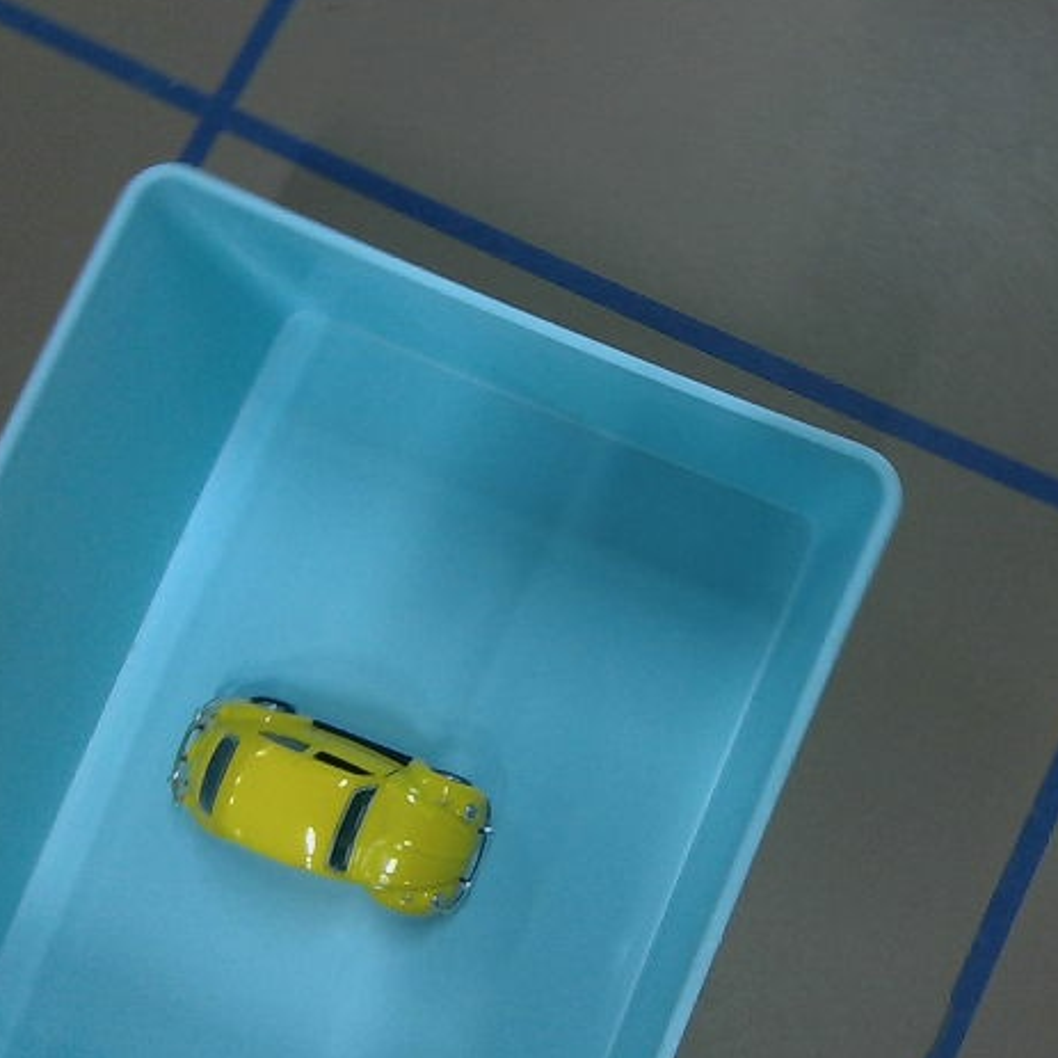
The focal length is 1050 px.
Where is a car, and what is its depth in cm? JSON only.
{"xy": [305, 794], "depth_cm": 35.2}
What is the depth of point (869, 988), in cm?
37.8
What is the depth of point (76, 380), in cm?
31.8
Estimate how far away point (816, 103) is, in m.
0.411
